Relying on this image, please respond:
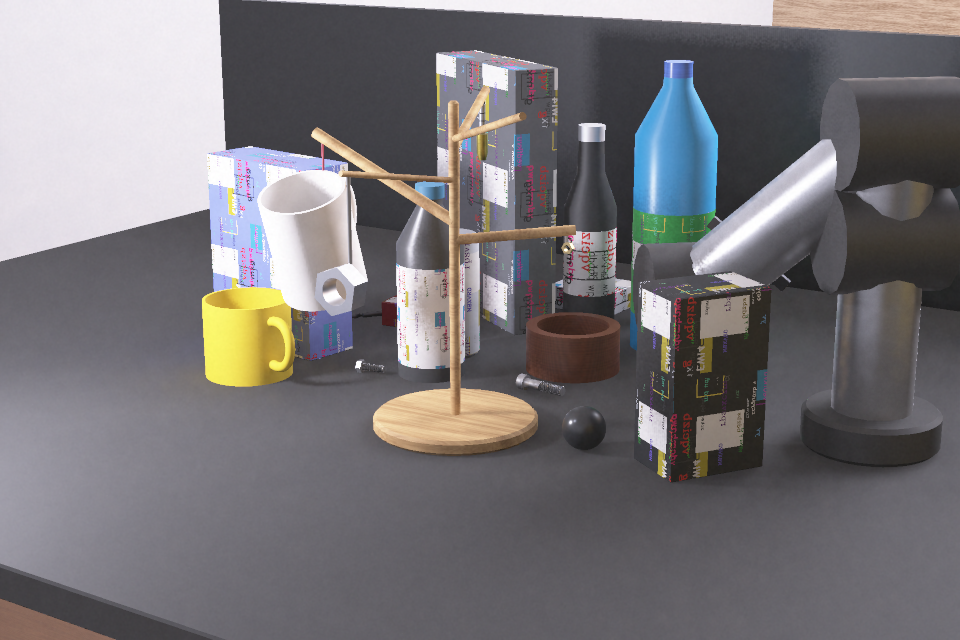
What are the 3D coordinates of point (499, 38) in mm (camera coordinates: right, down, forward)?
(27, -388, 2135)

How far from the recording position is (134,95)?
3.913 metres

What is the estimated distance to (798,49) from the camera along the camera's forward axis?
6.252ft

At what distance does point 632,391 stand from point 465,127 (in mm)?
331

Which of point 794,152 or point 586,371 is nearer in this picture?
point 586,371

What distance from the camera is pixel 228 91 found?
7.959ft

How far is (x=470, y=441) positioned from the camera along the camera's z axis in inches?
54.36

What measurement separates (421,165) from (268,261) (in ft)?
2.055

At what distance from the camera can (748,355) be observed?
1.320 meters

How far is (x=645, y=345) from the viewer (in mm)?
1333

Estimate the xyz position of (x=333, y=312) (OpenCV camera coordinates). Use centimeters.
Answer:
(-12.5, -0.6, 132.6)

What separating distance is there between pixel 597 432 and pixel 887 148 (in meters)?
0.350

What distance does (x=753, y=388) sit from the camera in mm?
1331

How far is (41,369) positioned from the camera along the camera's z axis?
5.350 feet

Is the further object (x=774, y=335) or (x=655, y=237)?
(x=774, y=335)

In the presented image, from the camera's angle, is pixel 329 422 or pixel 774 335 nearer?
pixel 329 422

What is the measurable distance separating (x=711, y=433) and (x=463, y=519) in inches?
9.22
